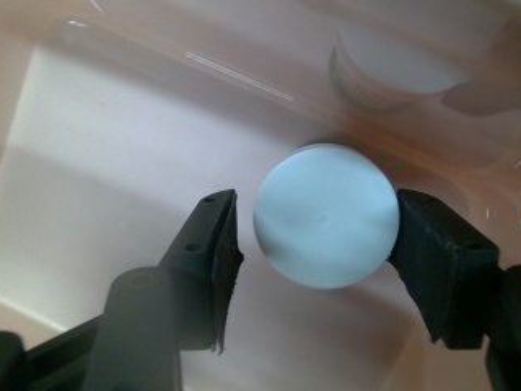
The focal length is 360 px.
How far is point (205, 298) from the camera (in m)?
0.07
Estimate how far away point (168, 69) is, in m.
0.15
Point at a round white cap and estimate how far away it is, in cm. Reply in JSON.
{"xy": [326, 215], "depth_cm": 8.9}
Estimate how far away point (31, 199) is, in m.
0.17
